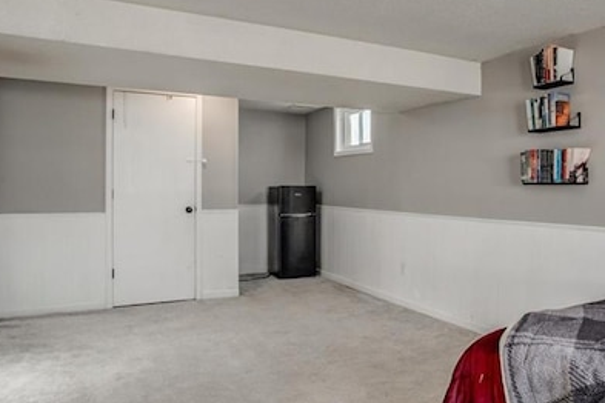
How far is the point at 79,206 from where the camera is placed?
4.91 m

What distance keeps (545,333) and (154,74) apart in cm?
292

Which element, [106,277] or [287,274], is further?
[287,274]

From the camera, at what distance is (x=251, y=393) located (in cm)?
288

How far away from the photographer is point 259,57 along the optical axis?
3.12 meters

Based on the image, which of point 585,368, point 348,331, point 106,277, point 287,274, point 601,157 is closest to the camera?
point 585,368

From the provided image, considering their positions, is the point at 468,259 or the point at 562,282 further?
the point at 468,259

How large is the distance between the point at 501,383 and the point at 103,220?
4196mm

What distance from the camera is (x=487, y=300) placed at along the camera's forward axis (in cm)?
384

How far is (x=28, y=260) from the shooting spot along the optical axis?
4.78 m

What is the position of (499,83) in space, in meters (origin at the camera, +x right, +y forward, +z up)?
(1.58, 3.69, 0.94)

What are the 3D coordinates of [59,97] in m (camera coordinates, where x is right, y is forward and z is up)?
(-2.24, 4.81, 0.98)

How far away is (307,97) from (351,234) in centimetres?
213

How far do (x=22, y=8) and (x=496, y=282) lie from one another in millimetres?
3575

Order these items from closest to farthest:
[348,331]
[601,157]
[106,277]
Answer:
1. [601,157]
2. [348,331]
3. [106,277]

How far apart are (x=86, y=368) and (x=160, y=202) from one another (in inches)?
81.6

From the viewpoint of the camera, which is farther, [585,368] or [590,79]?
[590,79]

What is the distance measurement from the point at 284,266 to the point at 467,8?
4236 millimetres

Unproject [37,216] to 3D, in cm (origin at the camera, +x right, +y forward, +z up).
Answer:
(-239, 478, -12)

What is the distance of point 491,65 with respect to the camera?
3754 millimetres

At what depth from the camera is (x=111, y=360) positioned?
11.6 feet

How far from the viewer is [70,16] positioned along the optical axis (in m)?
2.74

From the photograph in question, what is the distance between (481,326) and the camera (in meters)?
3.90
